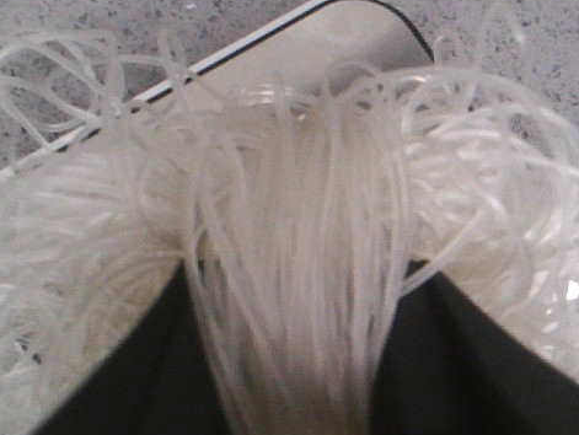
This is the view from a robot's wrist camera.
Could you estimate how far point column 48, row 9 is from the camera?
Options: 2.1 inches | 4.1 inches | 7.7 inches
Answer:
7.7 inches
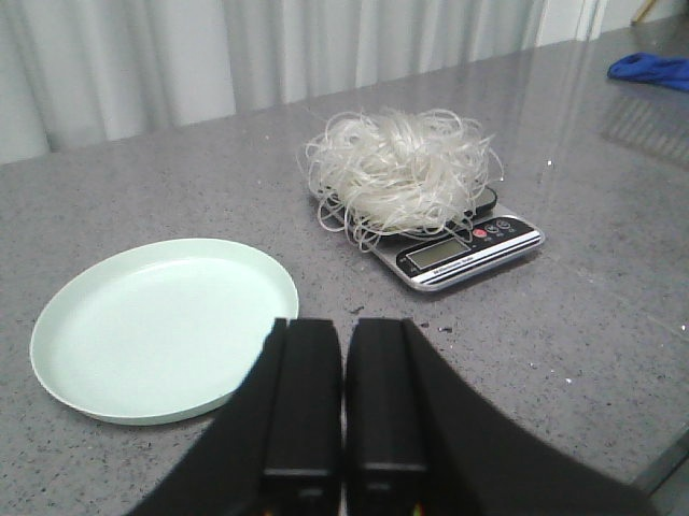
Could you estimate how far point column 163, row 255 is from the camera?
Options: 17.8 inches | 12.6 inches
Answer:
17.8 inches
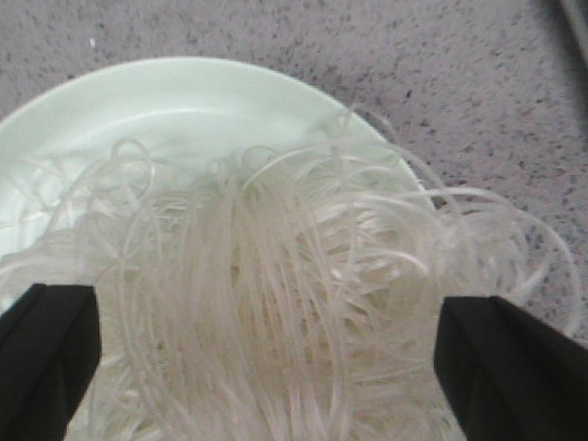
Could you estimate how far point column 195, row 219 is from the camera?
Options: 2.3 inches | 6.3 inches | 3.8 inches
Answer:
6.3 inches
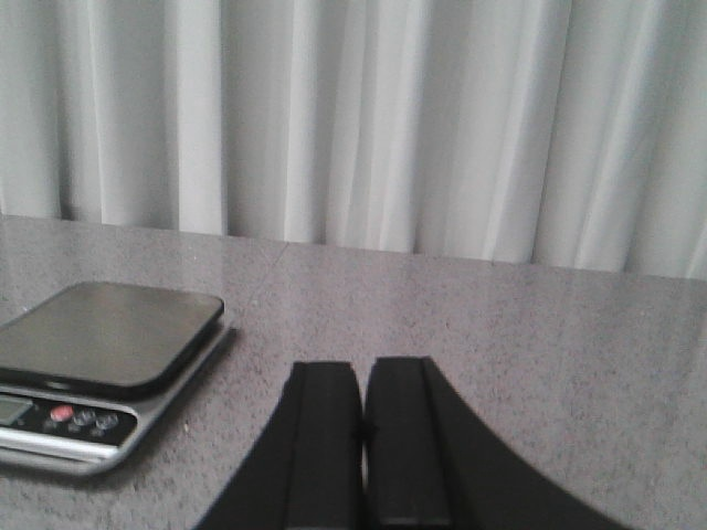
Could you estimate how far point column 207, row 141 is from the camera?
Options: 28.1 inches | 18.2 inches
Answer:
28.1 inches
